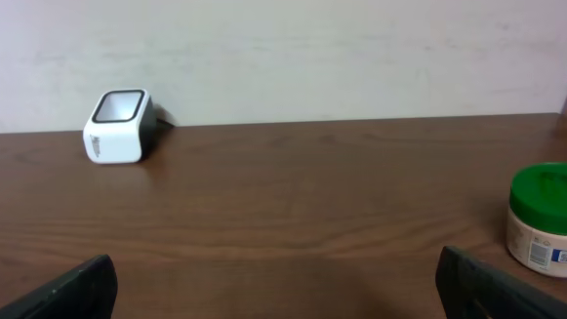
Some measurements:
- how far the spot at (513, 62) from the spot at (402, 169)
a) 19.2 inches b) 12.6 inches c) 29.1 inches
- b)
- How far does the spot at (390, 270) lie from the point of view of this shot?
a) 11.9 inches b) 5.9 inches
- a)
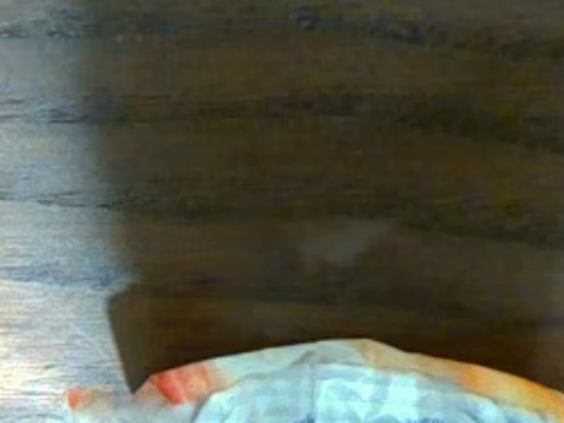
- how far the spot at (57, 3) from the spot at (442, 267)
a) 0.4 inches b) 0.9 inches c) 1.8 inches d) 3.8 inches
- c)
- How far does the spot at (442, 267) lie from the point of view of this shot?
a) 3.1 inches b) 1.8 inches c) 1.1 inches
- a)
